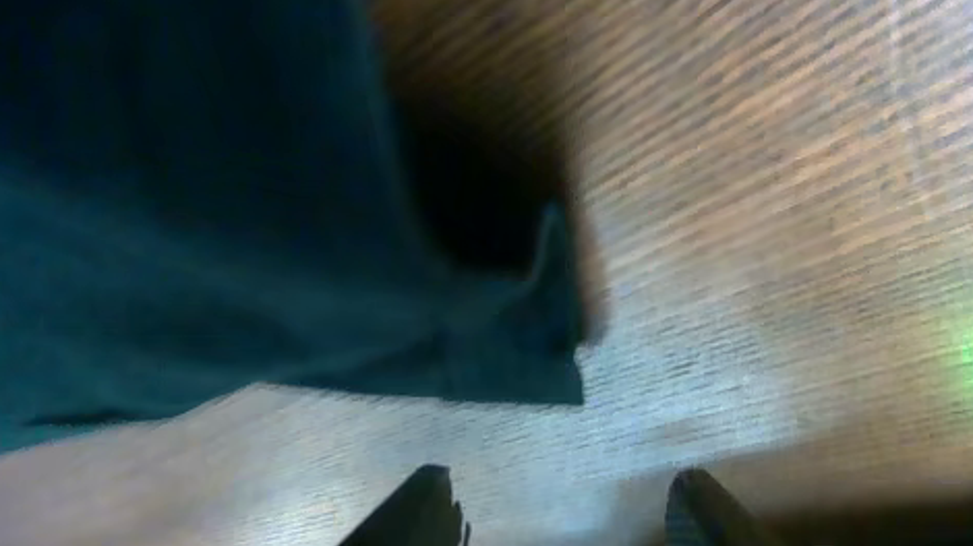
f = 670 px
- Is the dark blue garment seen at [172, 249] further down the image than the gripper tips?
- No.
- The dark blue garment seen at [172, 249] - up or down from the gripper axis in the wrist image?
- Up.
